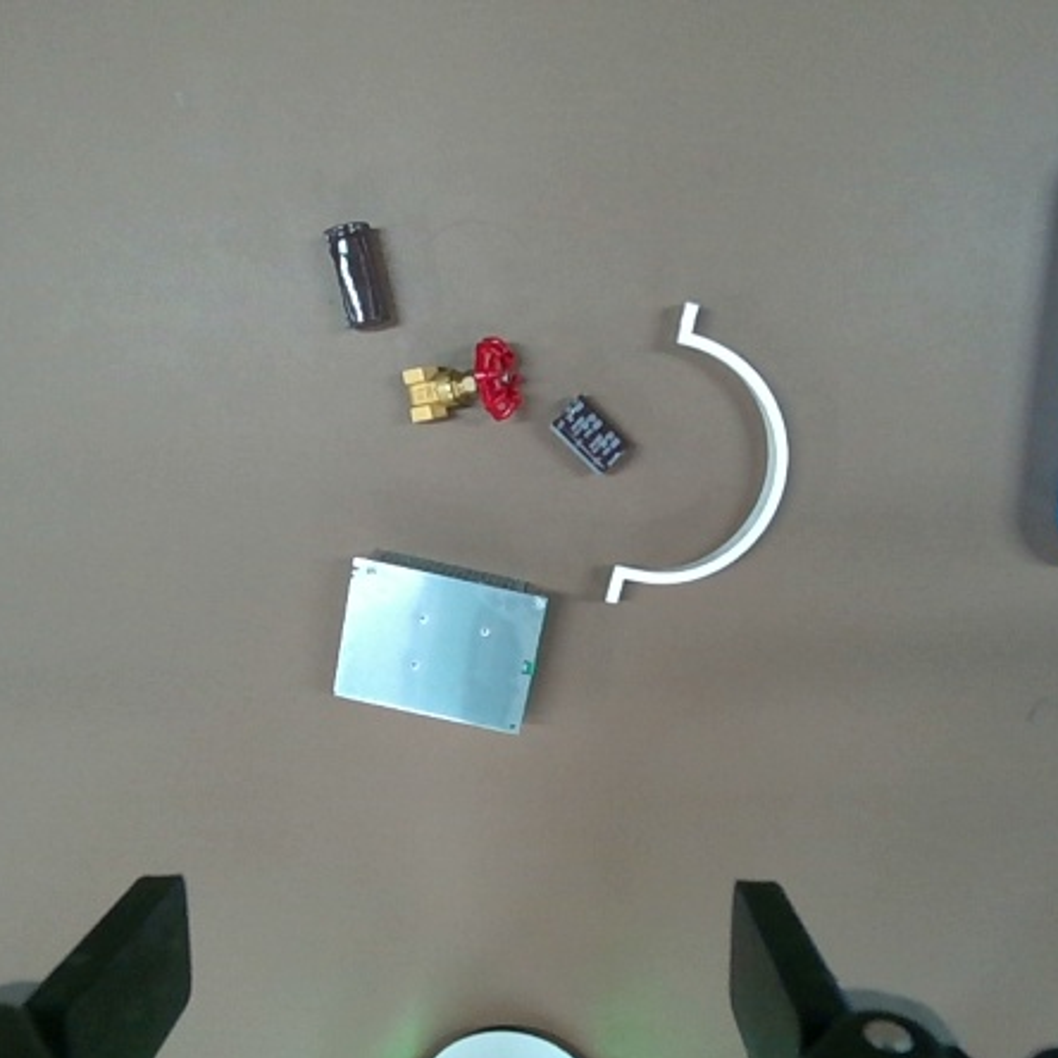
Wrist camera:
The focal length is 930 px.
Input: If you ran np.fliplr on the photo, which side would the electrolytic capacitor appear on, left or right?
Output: right
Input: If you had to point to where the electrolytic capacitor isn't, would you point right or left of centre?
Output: right
